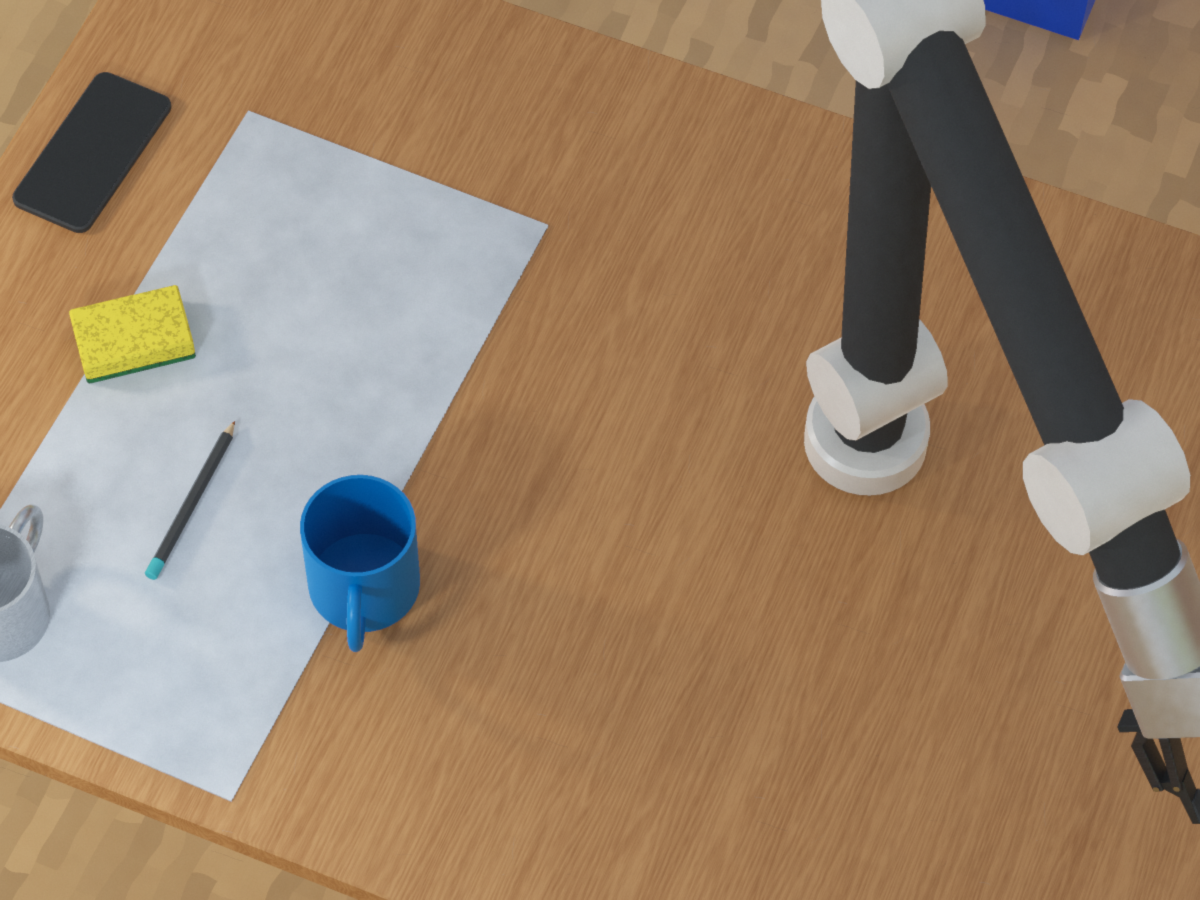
Prompt: Find the distance between the phone near (x=91, y=152) and the pencil near (x=189, y=503). (Unit: meters)
Response: 0.34m

Prompt: Find the distance between the sponge near (x=132, y=334) and the mug near (x=21, y=586). (Unit: meters)
Response: 0.22m

Prompt: Find the distance between the spot at (x=915, y=79) and the spot at (x=1088, y=250). (Unit: meters)
Response: 0.59m

Prompt: Find the distance between the spot at (x=942, y=693) and the spot at (x=859, y=117). (Unit: meters)
Response: 0.48m

Prompt: Find the distance between the spot at (x=339, y=552) and the spot at (x=906, y=378). (Unit: meters)
Response: 0.45m

Prompt: If you measured from the camera, how much farther would the sponge near (x=132, y=334) be than the spot at (x=859, y=117)? (Unit: meters)
Response: 0.37m

Prompt: What's the range from the camera to the pencil near (x=189, y=503)? (Unit: meters)
Response: 2.45m

